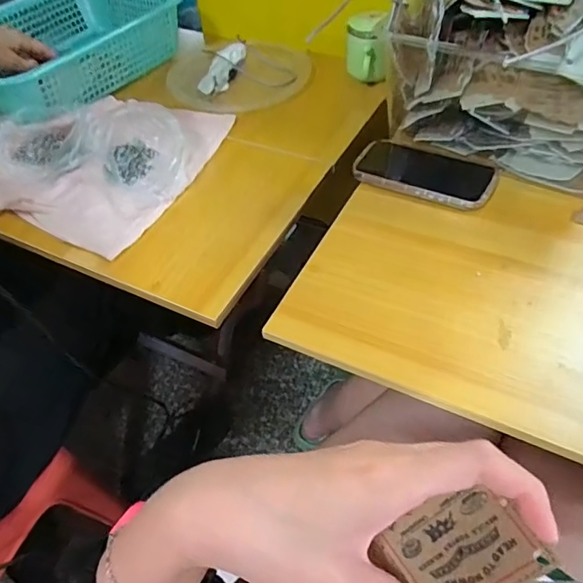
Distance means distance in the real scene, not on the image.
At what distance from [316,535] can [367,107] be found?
746 millimetres

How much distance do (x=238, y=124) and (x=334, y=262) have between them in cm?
37.4

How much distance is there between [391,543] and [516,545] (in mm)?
55

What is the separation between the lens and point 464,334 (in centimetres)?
46.1

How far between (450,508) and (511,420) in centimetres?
22.4

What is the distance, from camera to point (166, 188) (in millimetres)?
650

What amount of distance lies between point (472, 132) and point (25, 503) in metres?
0.707

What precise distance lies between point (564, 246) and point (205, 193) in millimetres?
443

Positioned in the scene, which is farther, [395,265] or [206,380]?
[206,380]

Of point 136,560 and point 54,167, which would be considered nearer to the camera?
point 136,560

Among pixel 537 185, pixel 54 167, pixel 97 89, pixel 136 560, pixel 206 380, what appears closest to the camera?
pixel 136 560

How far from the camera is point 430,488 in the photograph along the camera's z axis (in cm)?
19.8

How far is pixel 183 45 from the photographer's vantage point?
0.975m

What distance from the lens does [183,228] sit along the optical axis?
64.4 cm

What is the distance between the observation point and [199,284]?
0.568 m

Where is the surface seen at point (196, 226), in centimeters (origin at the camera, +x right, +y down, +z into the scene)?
(-12.3, -8.3, 64.7)

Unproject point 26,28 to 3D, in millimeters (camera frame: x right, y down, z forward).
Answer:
(-509, -505, 966)

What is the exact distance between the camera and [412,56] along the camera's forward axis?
1.931ft

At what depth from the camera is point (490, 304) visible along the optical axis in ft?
1.562

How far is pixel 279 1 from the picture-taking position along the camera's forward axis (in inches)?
35.61

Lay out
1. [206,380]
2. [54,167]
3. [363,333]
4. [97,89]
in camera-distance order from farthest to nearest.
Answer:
[206,380] → [97,89] → [54,167] → [363,333]

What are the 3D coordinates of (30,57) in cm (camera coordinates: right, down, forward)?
(-41.6, -37.4, 80.4)

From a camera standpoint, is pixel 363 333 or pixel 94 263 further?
pixel 94 263
